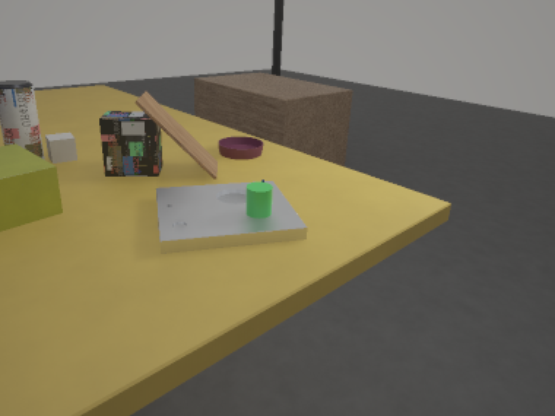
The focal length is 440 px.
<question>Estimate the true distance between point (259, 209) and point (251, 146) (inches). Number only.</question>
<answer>13.1</answer>
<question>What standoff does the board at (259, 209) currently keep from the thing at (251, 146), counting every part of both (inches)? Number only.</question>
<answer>5.6</answer>
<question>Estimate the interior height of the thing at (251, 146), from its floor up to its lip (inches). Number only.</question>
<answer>0.6</answer>
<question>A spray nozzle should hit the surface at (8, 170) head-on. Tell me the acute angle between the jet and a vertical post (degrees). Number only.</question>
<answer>2</answer>
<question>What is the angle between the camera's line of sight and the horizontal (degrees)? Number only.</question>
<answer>25</answer>
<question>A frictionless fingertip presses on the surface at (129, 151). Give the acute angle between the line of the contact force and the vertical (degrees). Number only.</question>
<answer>90</answer>
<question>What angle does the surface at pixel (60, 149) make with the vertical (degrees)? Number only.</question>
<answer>0</answer>
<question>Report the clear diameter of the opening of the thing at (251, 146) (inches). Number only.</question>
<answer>3.2</answer>
